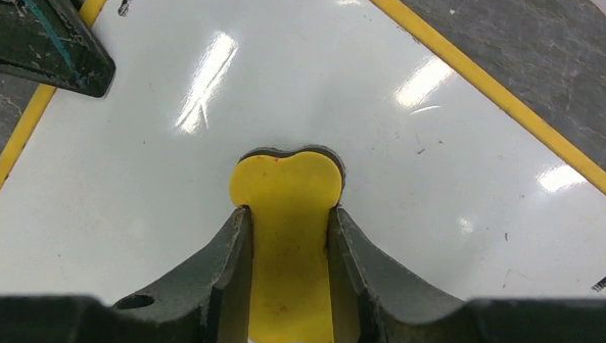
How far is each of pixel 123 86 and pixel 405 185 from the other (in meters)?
0.10

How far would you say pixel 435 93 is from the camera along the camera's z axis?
14.5cm

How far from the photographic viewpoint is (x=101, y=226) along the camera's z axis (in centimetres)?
16.7

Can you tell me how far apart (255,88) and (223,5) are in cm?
2.8

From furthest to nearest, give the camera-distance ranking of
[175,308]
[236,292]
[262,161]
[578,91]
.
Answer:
[578,91]
[262,161]
[236,292]
[175,308]

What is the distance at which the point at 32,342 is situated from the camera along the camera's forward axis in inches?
1.25

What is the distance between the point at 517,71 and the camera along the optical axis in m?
0.36

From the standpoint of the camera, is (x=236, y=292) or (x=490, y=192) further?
(x=490, y=192)

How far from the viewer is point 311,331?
0.15 metres

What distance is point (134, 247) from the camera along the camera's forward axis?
0.17m

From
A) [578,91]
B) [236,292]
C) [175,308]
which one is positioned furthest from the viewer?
[578,91]

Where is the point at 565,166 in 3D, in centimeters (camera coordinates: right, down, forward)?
(8.8, -0.2, 14.8)

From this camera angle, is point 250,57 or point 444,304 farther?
point 250,57

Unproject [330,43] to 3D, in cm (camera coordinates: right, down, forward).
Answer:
(0.9, -4.0, 13.8)

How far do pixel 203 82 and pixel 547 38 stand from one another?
1.148 feet

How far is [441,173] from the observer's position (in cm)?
15.0

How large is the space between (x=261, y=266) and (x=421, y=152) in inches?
2.60

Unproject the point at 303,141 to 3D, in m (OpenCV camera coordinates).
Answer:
(0.000, -0.010, 0.152)

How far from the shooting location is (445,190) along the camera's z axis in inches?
5.98

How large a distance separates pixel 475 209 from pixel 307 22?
0.09 m

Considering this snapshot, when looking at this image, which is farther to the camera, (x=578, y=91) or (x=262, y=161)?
(x=578, y=91)

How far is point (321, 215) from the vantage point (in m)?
0.14

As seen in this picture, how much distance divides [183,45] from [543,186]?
0.422 feet
